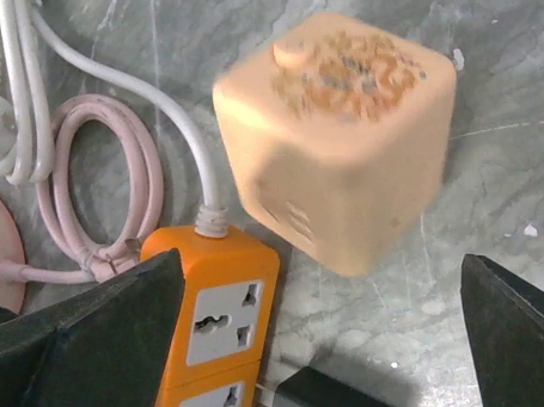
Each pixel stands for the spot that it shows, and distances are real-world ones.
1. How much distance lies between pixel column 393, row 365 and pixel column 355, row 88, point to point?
Approximately 12.4 centimeters.
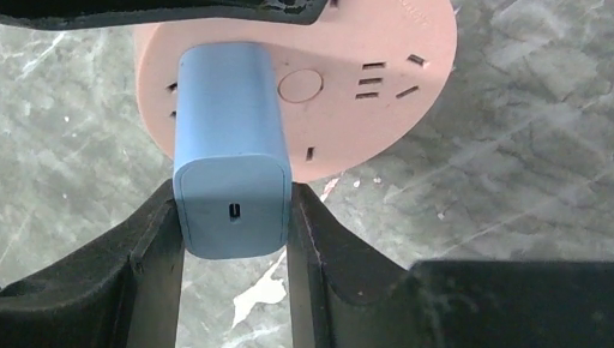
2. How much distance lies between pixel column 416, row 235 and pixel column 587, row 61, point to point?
Approximately 9.1 centimeters.
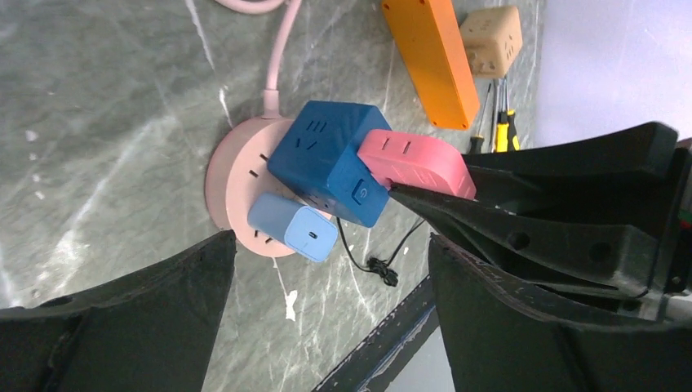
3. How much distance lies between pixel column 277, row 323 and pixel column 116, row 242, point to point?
Approximately 15.8 centimeters.
